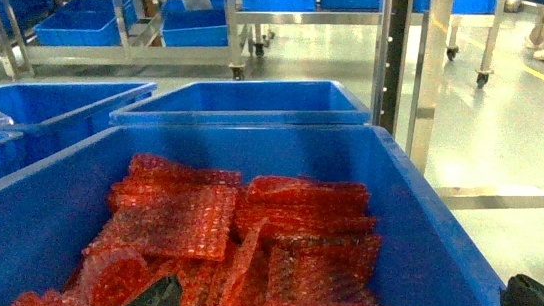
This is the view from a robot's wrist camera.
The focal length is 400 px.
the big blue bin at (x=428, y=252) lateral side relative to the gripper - right
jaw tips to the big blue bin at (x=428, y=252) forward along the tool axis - 132 mm
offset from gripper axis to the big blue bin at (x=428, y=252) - 71 mm to the right; 91 mm down
